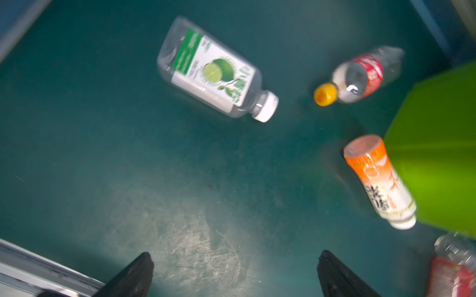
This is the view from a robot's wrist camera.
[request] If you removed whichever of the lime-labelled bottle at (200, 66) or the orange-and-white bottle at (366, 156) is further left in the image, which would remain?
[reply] the orange-and-white bottle
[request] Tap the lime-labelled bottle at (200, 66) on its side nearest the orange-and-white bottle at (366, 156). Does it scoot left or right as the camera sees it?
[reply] left
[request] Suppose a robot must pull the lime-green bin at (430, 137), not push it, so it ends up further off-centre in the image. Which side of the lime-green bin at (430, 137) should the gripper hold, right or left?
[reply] right
